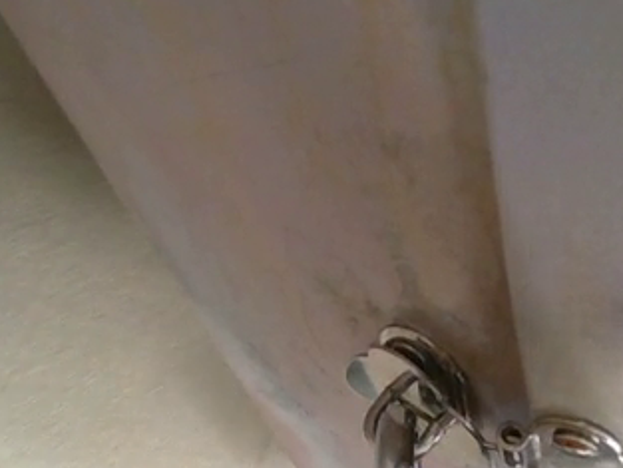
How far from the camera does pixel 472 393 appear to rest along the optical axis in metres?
0.087

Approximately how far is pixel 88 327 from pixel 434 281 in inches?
3.56

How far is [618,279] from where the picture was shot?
6.5cm

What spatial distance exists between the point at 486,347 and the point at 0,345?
0.304ft

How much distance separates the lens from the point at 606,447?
7.8 cm

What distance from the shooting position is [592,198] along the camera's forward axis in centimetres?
6.1

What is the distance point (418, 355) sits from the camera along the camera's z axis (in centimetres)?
8.5

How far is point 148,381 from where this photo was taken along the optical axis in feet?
0.540

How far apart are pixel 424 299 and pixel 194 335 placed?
9.6 cm

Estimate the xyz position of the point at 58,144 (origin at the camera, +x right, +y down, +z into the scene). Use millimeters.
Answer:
(-41, -15, 134)

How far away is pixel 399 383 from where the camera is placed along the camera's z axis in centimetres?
8.5

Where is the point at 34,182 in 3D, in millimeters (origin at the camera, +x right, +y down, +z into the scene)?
(-45, -8, 133)

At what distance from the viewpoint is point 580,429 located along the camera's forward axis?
8.0 centimetres

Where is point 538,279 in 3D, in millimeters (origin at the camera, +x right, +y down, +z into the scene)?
(21, 4, 70)

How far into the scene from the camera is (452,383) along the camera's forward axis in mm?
86

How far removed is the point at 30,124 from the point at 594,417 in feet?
0.319

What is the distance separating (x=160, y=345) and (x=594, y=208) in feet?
0.387
